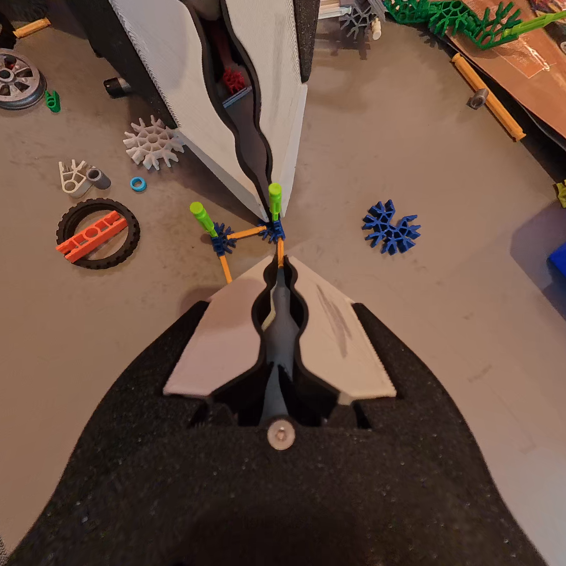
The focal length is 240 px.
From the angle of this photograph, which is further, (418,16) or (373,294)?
(418,16)

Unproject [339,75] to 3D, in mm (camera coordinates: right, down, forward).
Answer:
(44, -164, 187)

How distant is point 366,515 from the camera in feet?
0.13

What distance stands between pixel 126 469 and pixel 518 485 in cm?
20.5

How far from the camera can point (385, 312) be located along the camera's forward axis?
153 mm

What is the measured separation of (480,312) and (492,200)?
84mm

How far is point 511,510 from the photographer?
0.439 ft

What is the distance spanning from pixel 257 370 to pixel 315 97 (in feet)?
0.67

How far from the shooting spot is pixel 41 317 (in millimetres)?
138

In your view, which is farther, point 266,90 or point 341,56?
point 341,56

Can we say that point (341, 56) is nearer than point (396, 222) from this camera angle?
No

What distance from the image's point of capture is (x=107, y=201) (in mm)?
148

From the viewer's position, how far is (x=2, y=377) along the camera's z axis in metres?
0.13

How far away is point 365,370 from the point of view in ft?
0.23

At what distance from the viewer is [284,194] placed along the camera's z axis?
134mm

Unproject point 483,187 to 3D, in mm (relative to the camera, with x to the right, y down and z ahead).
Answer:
(148, -70, 175)

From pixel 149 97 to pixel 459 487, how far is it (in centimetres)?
15.7
